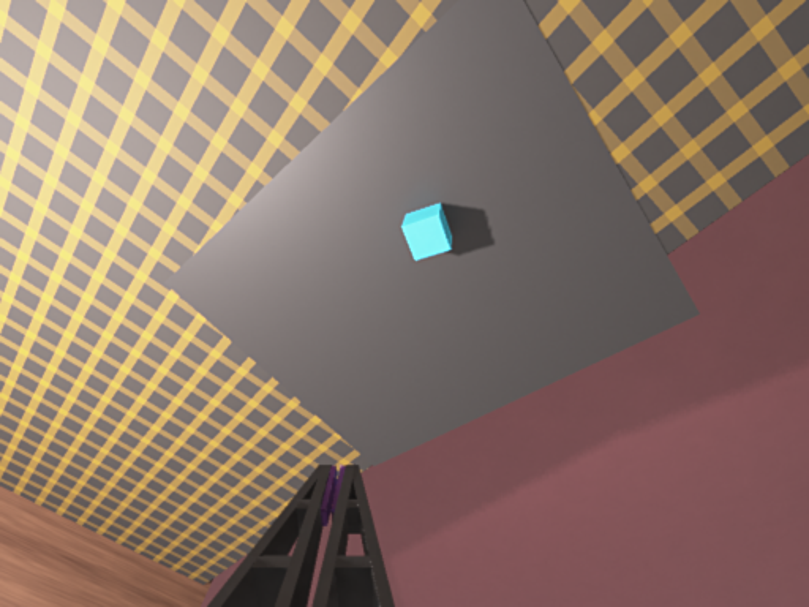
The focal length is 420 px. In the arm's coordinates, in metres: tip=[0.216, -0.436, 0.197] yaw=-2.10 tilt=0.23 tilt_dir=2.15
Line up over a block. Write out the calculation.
Block: at (427, 231)
Spot straight below the gripper: (420, 186)
Gap right in the picture ≈ 0.008 m
Gap up in the picture ≈ -0.028 m
Picture right, in the arm's axes = (cos(yaw), sin(yaw)) = (cos(-2.10), sin(-2.10)) = (-0.505, -0.863)
Picture up, in the arm's axes = (-sin(yaw), cos(yaw)) = (0.863, -0.505)
Move = gap right × picture right + gap up × picture up = 0.008 × (-0.505, -0.863) + (-0.028) × (0.863, -0.505) = (-0.028, 0.007) m
New position = tip + move = (0.216, -0.436) + (-0.028, 0.007) = (0.188, -0.429) m
Length of the move = √((-0.028)² + 0.007²) = 0.029 m
Lined up before moving (within 0.02 m)? 0.029 ≥ 0.02, so no
